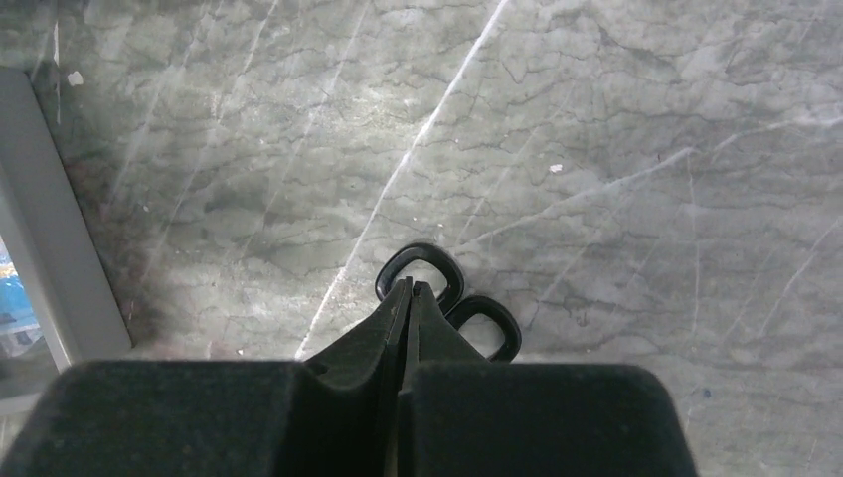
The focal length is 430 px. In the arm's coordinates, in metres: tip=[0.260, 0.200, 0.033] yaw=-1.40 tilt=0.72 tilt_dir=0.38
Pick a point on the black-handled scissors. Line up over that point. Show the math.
Black-handled scissors: at (457, 307)
Where the gripper would land: (426, 272)
Offset right in the picture ≈ 0.013 m
Offset up in the picture ≈ -0.013 m
Picture right, in the arm's axes = (cos(yaw), sin(yaw)) = (cos(-1.40), sin(-1.40)) = (0.170, -0.985)
Picture up, in the arm's axes = (-sin(yaw), cos(yaw)) = (0.985, 0.170)
Move = offset right × picture right + offset up × picture up = 0.013 × (0.170, -0.985) + (-0.013) × (0.985, 0.170) = (-0.011, -0.015) m
Goal = tip + move = (0.260, 0.200) + (-0.011, -0.015) = (0.249, 0.185) m
Distance to move = √((-0.011)² + (-0.015)²) = 0.019 m
Already lined up (within 0.02 m)? 0.019 < 0.02, so yes
